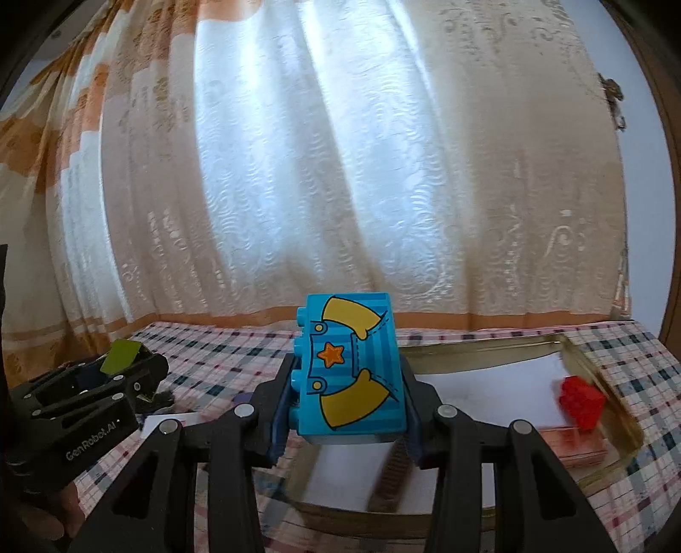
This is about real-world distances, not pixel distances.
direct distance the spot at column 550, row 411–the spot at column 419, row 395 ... 0.233 metres.
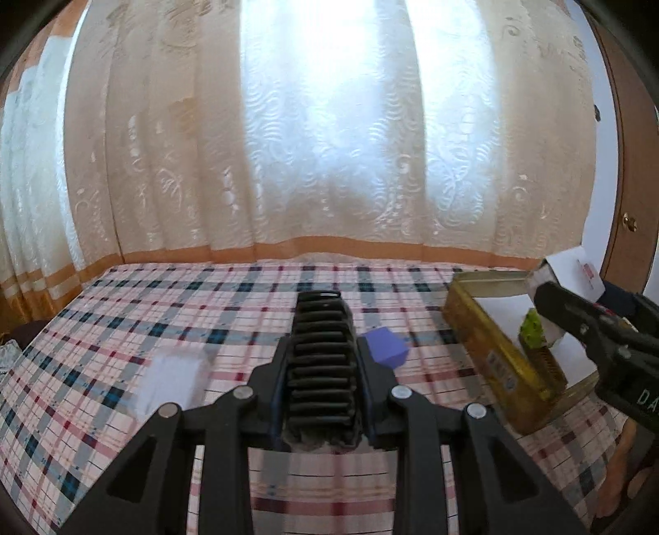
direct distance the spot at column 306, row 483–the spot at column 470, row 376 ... 0.173 metres.
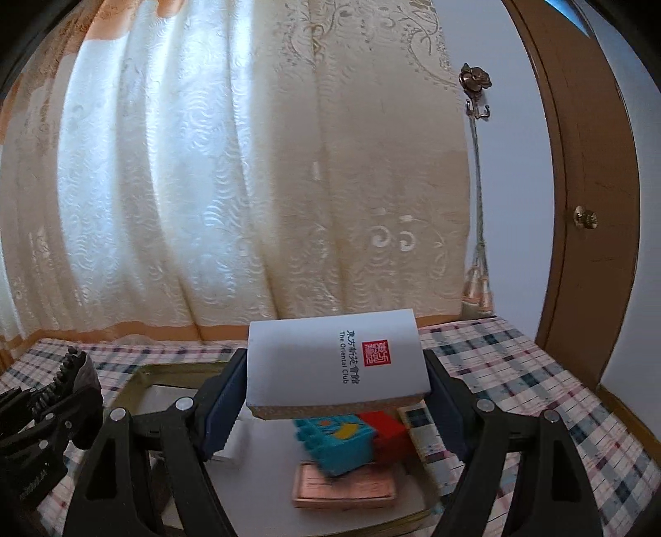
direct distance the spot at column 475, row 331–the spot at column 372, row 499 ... 0.331 metres.
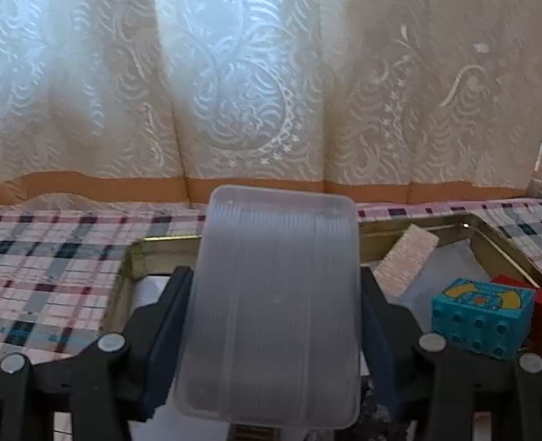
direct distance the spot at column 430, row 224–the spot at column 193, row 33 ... 0.270 metres.
